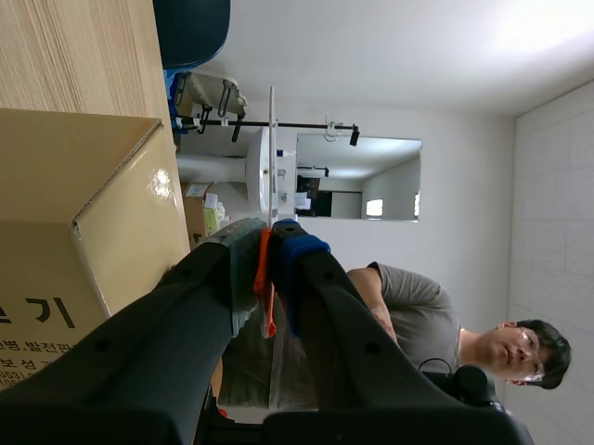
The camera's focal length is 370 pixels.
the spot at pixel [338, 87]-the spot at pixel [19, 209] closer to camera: the spot at pixel [19, 209]
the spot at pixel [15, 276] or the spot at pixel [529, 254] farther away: the spot at pixel [529, 254]
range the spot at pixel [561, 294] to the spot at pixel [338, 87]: 1.7 meters
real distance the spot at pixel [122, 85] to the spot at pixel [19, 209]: 0.3 meters
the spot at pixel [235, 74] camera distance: 2.1 meters
